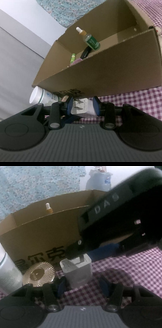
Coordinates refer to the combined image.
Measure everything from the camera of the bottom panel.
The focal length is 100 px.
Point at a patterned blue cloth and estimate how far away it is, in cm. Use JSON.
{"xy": [35, 186], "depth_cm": 99.1}
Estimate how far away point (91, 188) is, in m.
1.340
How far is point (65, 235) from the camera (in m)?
0.156
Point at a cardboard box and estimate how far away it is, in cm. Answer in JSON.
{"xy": [39, 238], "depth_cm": 14.4}
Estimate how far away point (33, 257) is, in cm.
16.2
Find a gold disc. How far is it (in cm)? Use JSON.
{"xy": [38, 274], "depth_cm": 14.2}
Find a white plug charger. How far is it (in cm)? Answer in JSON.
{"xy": [78, 270], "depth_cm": 14.2}
